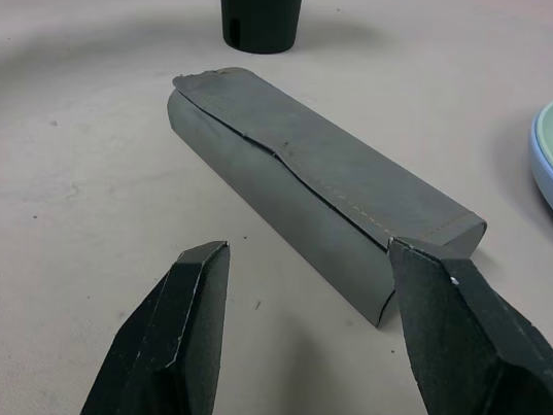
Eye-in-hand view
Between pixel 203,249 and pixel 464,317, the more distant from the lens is pixel 203,249.
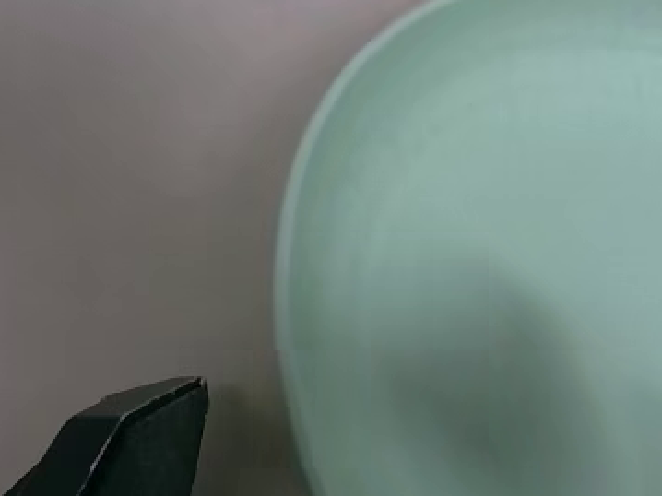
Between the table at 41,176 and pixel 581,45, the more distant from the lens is pixel 581,45.
